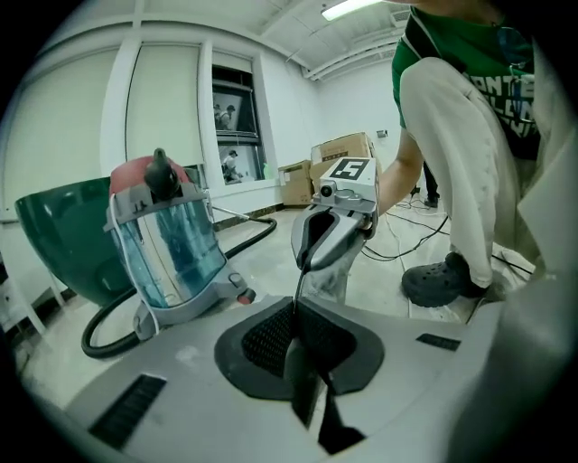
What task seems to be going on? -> Possibly cleaning up with a vacuum.
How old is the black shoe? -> I can't tell the shoe's age from the photo.
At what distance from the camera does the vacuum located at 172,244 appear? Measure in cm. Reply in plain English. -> The distance between the lens and the vacuum located at 172,244 is 25.1cm.
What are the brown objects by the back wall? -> Cardboard boxes.
